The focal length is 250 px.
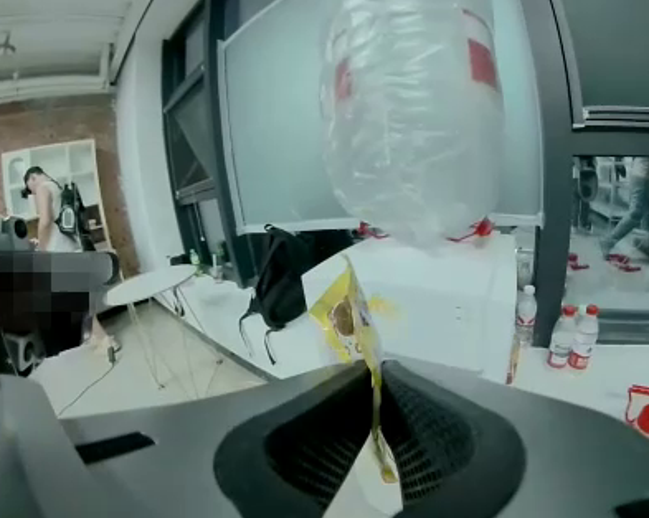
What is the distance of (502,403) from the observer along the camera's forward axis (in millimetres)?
58

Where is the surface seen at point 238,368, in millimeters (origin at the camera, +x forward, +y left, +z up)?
(1571, 566, -707)

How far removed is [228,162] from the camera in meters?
1.603

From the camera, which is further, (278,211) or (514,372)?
(278,211)

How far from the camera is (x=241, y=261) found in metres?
1.783

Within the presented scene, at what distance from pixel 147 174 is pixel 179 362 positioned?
165.0cm

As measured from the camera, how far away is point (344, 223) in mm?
1175

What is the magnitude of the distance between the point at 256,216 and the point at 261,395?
161.3 centimetres

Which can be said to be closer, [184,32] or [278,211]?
[278,211]

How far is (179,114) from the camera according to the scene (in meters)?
1.940

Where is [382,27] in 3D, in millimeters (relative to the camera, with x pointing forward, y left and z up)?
(226, -58, 284)

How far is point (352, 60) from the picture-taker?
26.5 cm

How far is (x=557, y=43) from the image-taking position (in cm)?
35.5

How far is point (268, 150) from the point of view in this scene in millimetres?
1353

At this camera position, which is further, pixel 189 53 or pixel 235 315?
pixel 189 53

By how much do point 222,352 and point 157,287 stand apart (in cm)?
73.4

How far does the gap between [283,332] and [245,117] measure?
126.8 cm
